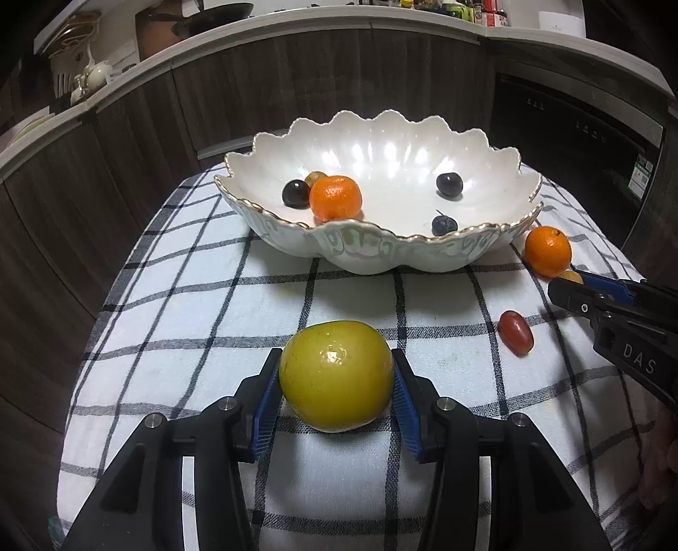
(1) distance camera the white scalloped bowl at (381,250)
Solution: The camera is 12.3cm from the white scalloped bowl at (381,250).
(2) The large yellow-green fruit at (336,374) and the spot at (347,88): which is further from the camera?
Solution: The spot at (347,88) is farther.
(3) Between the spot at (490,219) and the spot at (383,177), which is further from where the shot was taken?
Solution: The spot at (383,177), it's more distant.
